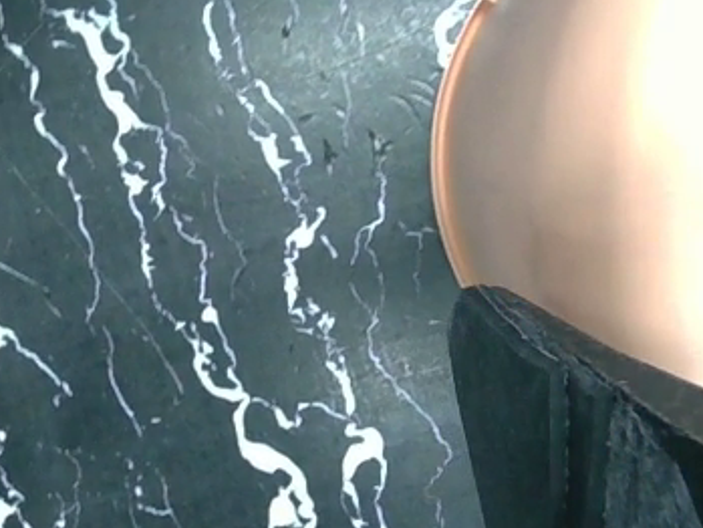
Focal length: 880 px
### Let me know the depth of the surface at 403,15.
37.3 cm

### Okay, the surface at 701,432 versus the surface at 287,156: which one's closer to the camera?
the surface at 701,432

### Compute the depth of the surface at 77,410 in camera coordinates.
41.0 cm

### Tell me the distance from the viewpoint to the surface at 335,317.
39.5 cm

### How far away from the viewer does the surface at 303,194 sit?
38.7 cm

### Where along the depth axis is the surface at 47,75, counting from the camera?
38.7 cm

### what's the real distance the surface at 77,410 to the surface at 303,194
15.0 cm

